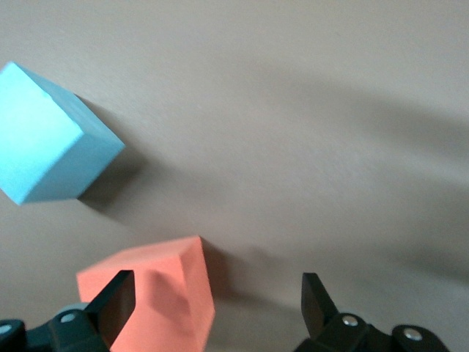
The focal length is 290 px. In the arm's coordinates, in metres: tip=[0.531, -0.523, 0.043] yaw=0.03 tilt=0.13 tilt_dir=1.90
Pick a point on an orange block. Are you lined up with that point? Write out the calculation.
Orange block: pixel (171, 319)
Where the gripper would land: (226, 263)
Offset right in the picture: about -0.025 m
Offset up in the picture: about -0.014 m
Picture right, in the arm's axes = (cos(yaw), sin(yaw)) = (cos(0.03), sin(0.03)) = (1.000, 0.030)
Picture up, in the arm's axes = (-sin(yaw), cos(yaw)) = (-0.030, 1.000)
Move = offset right * picture right + offset up * picture up = -0.025 * (1.000, 0.030) + (-0.014) * (-0.030, 1.000) = (-0.025, -0.015) m
New position = tip + move = (0.531, -0.523) + (-0.025, -0.015) = (0.506, -0.538) m
Length of the move = sqrt((-0.025)^2 + (-0.015)^2) = 0.029 m
Lined up (within 0.02 m)? 0.029 >= 0.02, so no
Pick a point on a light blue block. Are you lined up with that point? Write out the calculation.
Light blue block: pixel (57, 147)
Where the gripper would land: (226, 263)
Offset right in the picture: about -0.092 m
Offset up in the picture: about 0.083 m
Picture right, in the arm's axes = (cos(yaw), sin(yaw)) = (cos(0.03), sin(0.03)) = (1.000, 0.030)
Picture up, in the arm's axes = (-sin(yaw), cos(yaw)) = (-0.030, 1.000)
Move = offset right * picture right + offset up * picture up = -0.092 * (1.000, 0.030) + 0.083 * (-0.030, 1.000) = (-0.094, 0.080) m
New position = tip + move = (0.531, -0.523) + (-0.094, 0.080) = (0.437, -0.443) m
Length of the move = sqrt((-0.094)^2 + 0.080^2) = 0.123 m
Lined up (within 0.02 m)? 0.123 >= 0.02, so no
